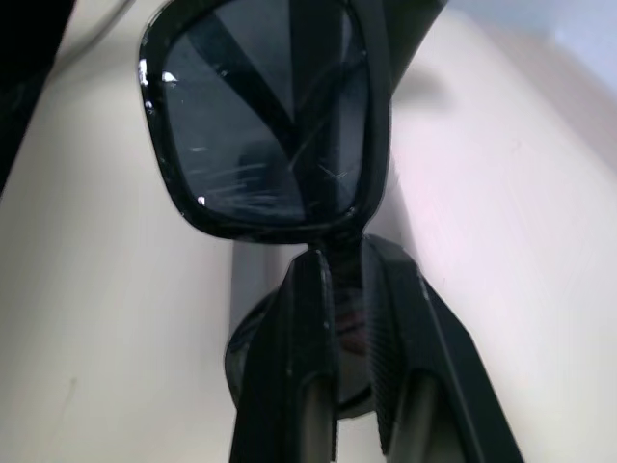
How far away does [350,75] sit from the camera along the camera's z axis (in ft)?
0.31

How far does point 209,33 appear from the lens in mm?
95

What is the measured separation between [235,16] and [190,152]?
0.04m

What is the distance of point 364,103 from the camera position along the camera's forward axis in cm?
9.6

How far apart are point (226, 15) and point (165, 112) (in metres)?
0.03

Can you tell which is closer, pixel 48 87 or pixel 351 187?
pixel 351 187

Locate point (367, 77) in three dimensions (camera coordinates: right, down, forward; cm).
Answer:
(1.6, -3.8, 9.4)

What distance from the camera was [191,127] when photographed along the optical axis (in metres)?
0.10

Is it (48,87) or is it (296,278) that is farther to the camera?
(48,87)

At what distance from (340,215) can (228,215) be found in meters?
0.03

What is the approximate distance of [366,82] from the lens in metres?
0.10

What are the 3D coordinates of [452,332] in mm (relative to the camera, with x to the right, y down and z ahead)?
(26, 18, 66)

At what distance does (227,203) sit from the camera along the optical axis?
100 mm

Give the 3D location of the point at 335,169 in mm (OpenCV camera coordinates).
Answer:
(8, -16, 98)

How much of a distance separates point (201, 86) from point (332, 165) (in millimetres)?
39

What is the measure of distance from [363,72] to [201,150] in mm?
46

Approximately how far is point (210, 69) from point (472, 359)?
8.8 cm

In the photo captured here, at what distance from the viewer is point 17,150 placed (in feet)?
0.81

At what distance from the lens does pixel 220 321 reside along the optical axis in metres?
0.20

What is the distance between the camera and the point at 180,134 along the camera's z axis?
100 mm
